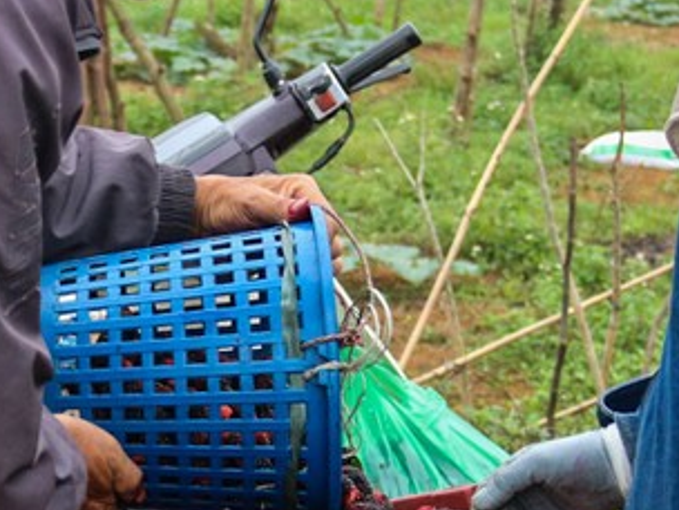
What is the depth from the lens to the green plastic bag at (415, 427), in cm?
294.9
